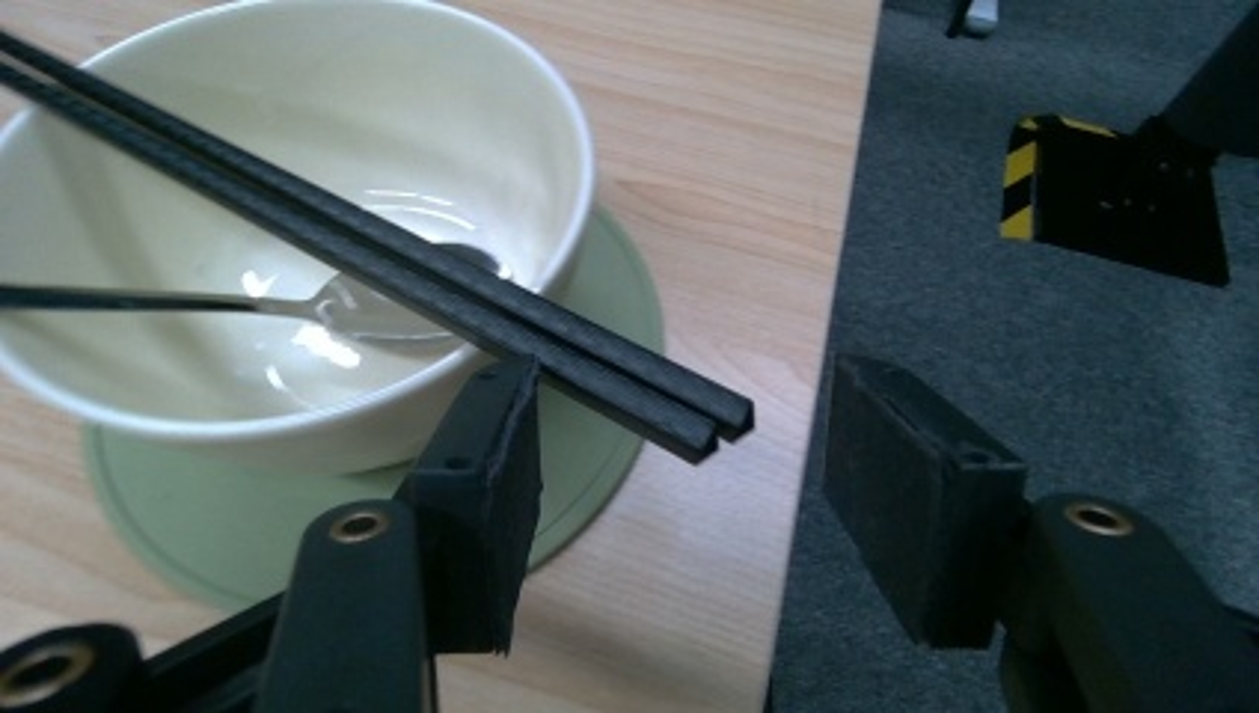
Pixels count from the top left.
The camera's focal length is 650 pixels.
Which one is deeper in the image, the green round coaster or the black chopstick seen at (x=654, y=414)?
green round coaster

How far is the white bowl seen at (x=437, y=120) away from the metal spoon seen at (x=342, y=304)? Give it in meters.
0.057

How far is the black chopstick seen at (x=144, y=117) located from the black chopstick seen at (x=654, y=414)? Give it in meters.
0.129

